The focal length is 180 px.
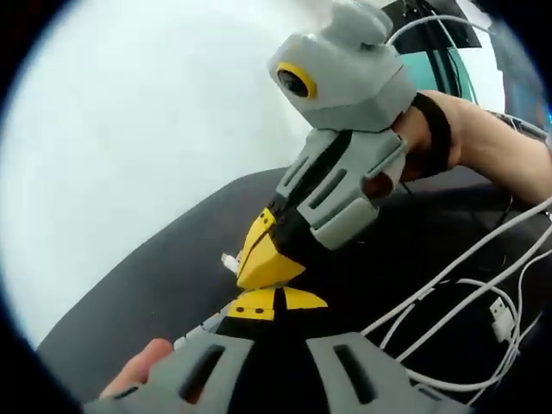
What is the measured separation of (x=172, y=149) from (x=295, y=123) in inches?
24.19

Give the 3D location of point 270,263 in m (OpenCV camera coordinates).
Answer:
(-0.006, 0.031, 0.097)

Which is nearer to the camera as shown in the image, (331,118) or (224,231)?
(331,118)

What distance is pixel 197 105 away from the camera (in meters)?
0.392

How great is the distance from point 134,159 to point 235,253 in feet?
0.998

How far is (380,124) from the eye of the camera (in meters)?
0.069

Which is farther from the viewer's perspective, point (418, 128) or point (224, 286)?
point (224, 286)

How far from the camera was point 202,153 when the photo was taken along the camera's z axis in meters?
0.419

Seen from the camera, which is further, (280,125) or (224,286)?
(280,125)

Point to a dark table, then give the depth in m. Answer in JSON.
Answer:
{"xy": [155, 285], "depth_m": 0.163}

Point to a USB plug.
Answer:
(500,319)

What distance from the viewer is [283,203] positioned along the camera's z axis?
0.388 ft

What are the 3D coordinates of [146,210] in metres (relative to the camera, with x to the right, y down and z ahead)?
(-0.276, 0.006, 0.300)

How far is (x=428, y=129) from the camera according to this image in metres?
0.078

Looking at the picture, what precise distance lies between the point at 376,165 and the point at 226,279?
14.6 centimetres

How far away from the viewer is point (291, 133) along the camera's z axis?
2.533 feet

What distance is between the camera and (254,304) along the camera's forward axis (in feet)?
0.265

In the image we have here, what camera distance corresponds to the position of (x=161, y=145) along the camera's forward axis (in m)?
0.325

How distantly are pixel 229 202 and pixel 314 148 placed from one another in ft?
0.832
